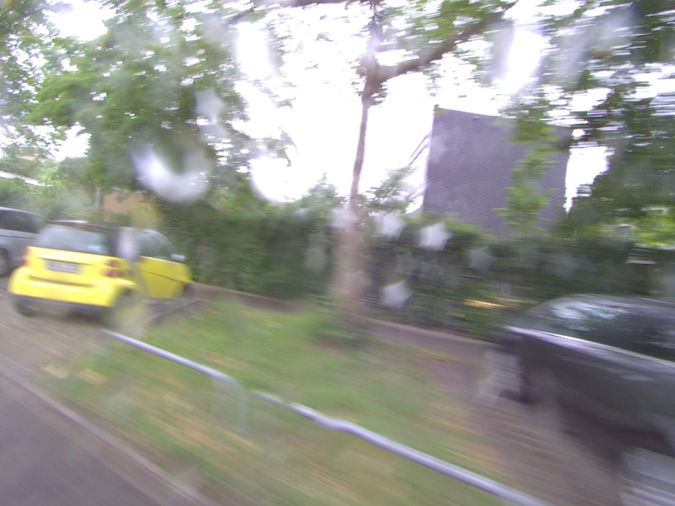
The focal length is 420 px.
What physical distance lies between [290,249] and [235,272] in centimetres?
224

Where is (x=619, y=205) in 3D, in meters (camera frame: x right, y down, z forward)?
(4.11, -0.67, 5.83)

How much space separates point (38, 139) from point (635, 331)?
2890cm

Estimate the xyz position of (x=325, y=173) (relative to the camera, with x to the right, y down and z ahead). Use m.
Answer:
(-0.71, -4.79, 26.37)

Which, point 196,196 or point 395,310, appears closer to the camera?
point 395,310

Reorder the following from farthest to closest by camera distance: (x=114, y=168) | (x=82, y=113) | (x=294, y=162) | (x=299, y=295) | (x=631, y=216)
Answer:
(x=294, y=162)
(x=114, y=168)
(x=82, y=113)
(x=299, y=295)
(x=631, y=216)

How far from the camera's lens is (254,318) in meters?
7.54

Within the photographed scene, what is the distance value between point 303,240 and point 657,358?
9.14 m

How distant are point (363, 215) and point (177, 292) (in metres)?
4.11

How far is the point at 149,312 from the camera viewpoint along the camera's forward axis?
26.0ft

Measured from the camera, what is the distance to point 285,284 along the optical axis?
37.2ft

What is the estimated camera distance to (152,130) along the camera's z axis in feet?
39.0

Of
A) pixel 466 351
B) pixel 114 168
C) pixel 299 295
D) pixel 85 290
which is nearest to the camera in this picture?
pixel 85 290

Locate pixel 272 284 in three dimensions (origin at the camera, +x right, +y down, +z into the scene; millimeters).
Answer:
(-1790, 841, 11654)

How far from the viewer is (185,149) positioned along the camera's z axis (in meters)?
12.6

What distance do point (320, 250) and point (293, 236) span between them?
0.98 meters

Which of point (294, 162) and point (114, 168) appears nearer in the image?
point (114, 168)

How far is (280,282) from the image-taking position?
1151 centimetres

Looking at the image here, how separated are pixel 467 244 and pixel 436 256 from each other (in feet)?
2.28

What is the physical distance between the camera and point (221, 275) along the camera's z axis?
43.1 ft

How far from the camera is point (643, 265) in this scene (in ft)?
25.0

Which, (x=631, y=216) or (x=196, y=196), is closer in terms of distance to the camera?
(x=631, y=216)

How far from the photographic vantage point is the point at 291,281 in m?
11.3
